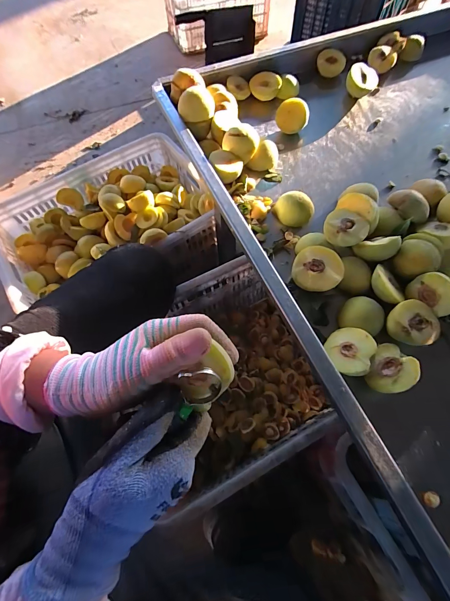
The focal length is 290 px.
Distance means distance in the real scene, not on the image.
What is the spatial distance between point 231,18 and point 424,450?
61.05 inches

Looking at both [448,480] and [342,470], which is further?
[342,470]

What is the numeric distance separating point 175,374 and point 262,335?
523 mm

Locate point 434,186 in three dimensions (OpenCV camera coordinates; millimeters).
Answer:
(342, -187, 467)

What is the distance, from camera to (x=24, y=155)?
1.196 m

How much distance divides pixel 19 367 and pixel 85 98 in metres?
1.643

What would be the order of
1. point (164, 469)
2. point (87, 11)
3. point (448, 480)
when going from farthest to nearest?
point (87, 11), point (448, 480), point (164, 469)

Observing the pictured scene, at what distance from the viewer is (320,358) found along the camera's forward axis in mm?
336

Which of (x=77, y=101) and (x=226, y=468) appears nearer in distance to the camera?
(x=226, y=468)

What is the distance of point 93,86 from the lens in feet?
4.675

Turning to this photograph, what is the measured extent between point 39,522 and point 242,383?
1.323 feet

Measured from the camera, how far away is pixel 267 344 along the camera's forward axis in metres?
0.714

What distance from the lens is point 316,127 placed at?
23.87 inches

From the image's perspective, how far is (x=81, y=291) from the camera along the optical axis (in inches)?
17.40

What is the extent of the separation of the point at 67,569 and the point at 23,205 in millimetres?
807

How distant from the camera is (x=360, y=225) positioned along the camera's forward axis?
0.423 meters

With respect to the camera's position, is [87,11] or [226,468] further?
[87,11]

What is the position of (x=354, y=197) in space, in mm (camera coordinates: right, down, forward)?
(197, -157, 436)

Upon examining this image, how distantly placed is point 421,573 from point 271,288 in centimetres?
41.3

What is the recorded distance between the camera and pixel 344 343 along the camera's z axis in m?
0.366

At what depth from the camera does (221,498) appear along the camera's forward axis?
41.7 cm

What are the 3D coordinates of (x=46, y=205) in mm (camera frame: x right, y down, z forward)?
(-478, -253, 763)

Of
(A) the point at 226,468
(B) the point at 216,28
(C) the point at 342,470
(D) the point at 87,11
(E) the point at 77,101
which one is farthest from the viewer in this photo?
(D) the point at 87,11
